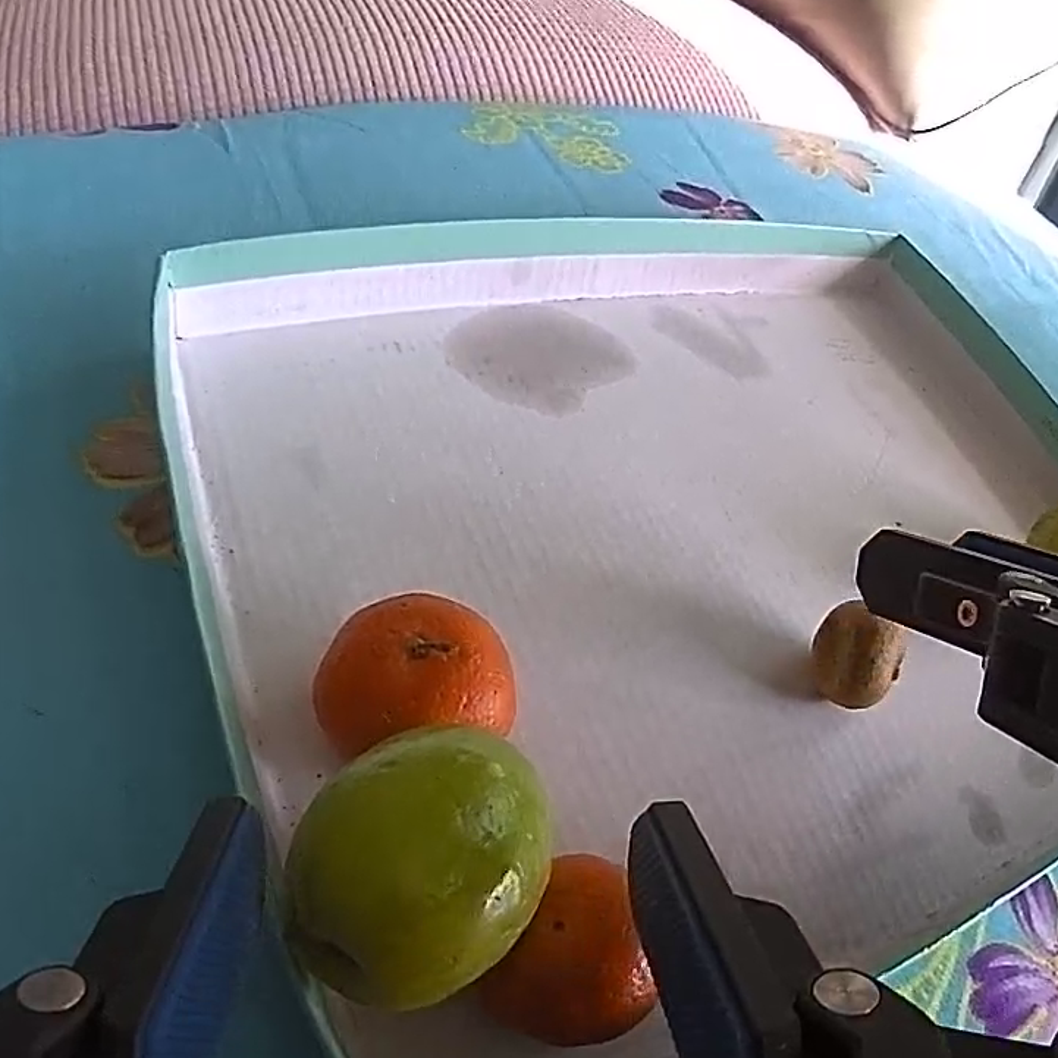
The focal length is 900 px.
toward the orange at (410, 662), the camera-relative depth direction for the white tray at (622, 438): closer
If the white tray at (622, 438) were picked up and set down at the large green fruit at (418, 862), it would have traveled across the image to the left.
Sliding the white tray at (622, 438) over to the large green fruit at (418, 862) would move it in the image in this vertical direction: down.
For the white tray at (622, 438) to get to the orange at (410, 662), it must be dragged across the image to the left.
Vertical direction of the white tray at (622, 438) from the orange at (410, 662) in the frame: up
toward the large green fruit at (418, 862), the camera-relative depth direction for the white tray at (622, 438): closer
